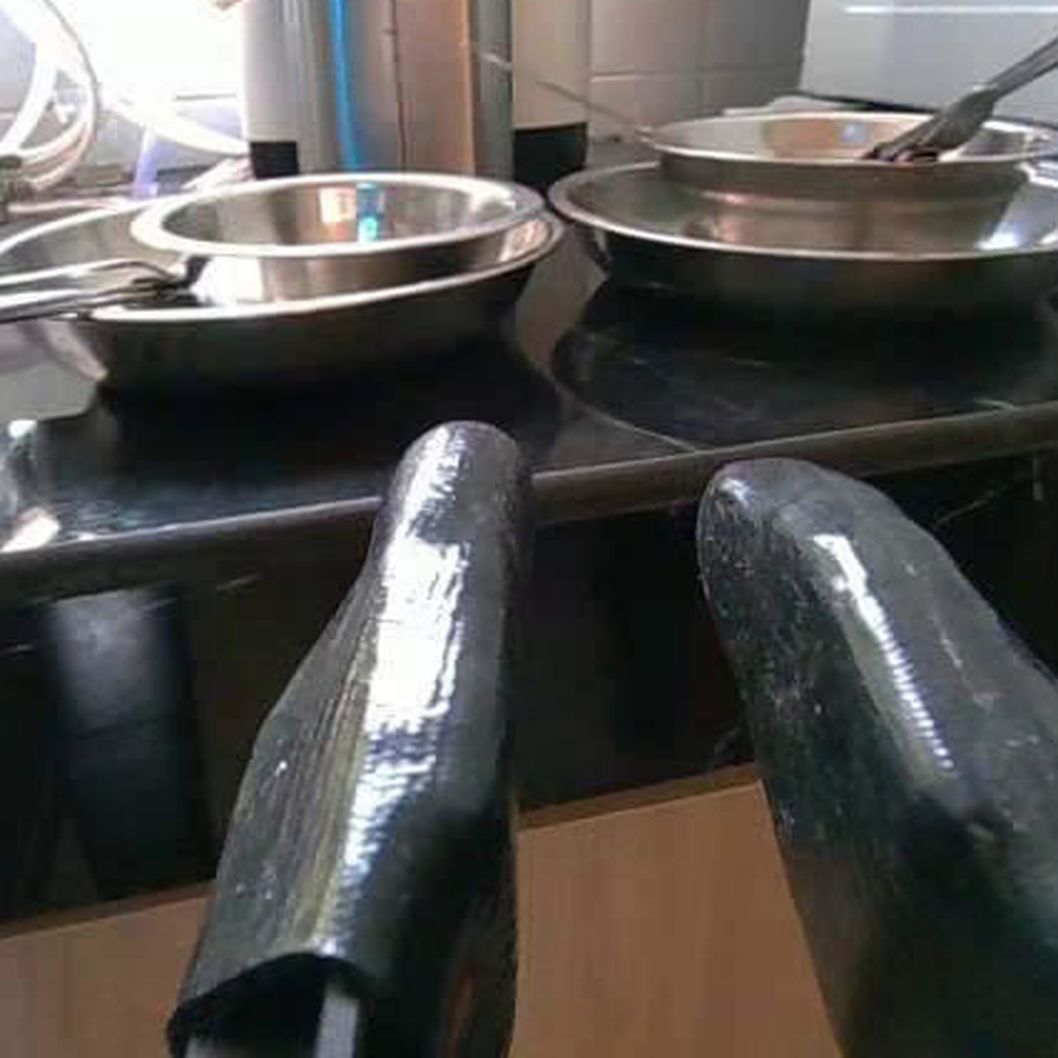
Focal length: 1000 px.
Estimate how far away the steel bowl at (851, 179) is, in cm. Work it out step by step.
Actual size ≈ 11.6 cm
Edge pixels: (668, 179), (1026, 179)
Size in pixels = 1026 - 668 = 358 px
Depth = focal length · actual size / size in pixels = 1000 · 11.6 / 358 = 32.4 cm
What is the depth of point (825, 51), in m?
0.605
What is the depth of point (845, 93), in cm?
59.3
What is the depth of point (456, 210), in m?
0.352
